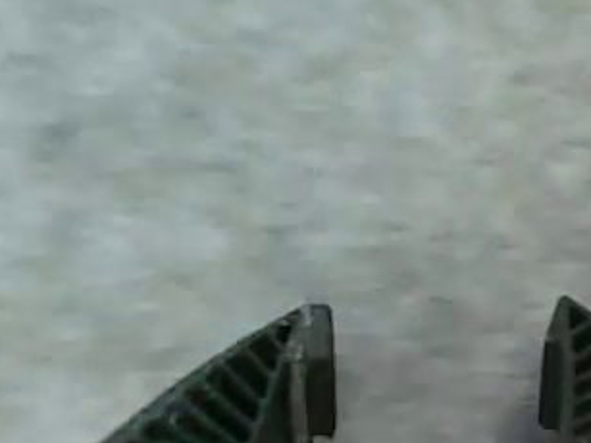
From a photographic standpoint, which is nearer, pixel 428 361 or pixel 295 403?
pixel 295 403

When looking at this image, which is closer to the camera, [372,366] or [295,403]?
[295,403]

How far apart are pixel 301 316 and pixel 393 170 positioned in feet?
0.09

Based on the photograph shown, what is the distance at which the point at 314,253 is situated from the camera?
13.4cm

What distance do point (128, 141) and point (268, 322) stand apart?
0.03 metres

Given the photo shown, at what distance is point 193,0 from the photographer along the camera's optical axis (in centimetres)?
12.6

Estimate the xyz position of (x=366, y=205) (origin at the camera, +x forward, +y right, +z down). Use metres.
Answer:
(0.134, 0.011, -0.003)

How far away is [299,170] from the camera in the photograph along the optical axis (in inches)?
5.19

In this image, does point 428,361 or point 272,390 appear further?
point 428,361

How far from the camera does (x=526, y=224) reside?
139mm

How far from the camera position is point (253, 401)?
0.11 m

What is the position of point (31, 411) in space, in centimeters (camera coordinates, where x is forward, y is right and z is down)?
(13.0, -3.7, 2.7)

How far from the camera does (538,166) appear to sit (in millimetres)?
138

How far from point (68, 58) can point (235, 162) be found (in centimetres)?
2.7

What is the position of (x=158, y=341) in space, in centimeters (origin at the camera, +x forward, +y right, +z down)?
(13.2, -2.0, 1.8)

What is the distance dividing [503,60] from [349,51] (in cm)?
2.5

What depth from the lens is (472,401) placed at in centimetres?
14.1

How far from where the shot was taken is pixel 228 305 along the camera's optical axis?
133 millimetres

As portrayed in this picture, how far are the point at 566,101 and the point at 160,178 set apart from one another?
6.5 cm

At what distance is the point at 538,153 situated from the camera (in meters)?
0.14
